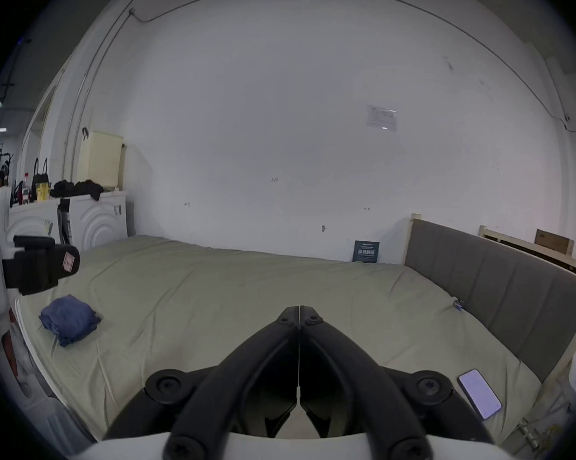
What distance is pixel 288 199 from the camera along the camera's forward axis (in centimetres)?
119.5

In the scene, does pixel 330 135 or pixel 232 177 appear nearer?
pixel 330 135

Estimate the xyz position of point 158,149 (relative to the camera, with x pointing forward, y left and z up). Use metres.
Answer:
(1.215, 1.053, 0.641)

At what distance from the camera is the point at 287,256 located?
1150 millimetres

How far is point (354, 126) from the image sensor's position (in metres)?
1.064

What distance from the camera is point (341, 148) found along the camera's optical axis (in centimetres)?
110.2

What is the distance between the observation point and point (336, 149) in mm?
1108

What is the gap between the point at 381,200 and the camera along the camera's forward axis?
1136 mm

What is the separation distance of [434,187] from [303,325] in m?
1.480

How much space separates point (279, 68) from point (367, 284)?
1.489m

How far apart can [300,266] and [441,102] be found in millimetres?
1653

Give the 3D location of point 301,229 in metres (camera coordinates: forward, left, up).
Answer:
(1.222, -0.089, 0.003)

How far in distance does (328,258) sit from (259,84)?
1.315 metres

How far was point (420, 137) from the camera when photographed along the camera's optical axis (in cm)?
101.7

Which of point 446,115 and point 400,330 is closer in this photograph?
point 400,330

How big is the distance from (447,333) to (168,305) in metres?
0.921

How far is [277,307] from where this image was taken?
2.007 feet

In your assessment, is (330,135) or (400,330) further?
(330,135)

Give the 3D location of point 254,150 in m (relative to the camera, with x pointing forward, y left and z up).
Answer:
(1.158, 0.226, 0.518)

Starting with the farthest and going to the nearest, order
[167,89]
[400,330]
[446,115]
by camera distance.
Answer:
[167,89] → [446,115] → [400,330]

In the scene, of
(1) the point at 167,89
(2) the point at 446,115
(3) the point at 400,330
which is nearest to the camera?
(3) the point at 400,330

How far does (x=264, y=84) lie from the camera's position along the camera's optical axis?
41.69 inches

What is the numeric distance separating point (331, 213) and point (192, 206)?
982 millimetres
